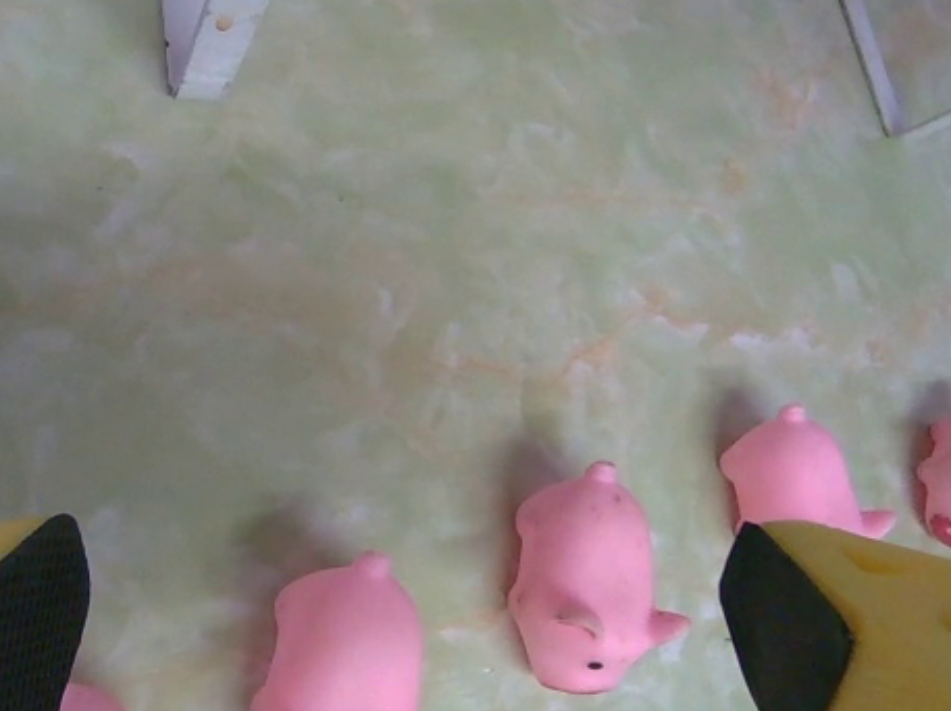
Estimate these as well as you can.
gripper opening for the toy seen at 581,595 - 3.3 cm.
depth to the toy seen at 581,595 - 17.3 cm.
